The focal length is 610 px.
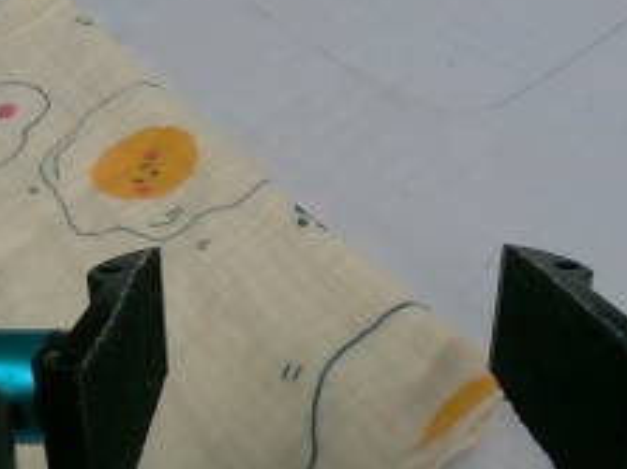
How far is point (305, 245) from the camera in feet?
0.605

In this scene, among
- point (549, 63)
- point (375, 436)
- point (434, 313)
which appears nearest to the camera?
point (375, 436)

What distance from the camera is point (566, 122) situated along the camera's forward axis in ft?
0.675

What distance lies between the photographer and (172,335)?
0.169 metres

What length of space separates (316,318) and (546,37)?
0.144 m

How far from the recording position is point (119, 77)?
0.251m

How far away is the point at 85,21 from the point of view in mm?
284

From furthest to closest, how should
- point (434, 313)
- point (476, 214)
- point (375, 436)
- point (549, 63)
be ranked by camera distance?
point (549, 63) → point (476, 214) → point (434, 313) → point (375, 436)

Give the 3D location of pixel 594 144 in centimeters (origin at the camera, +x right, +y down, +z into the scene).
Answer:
(8.7, -2.8, 19.8)

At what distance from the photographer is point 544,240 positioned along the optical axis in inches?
6.98

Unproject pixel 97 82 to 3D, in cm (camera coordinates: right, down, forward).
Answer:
(-9.0, -6.3, 25.2)

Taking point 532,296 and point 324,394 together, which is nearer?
point 532,296

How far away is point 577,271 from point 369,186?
0.108m

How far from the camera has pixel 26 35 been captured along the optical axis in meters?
0.283

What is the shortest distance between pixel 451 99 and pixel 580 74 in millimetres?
44

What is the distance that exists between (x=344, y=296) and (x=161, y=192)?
0.076 m

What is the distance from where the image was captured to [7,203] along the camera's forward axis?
0.694 ft

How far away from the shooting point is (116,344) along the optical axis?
0.077 metres

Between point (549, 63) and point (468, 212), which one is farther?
point (549, 63)

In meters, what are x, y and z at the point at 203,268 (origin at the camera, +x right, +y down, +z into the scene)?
(-0.033, 0.010, 0.183)

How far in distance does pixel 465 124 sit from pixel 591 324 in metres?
0.140

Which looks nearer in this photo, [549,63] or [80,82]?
[549,63]
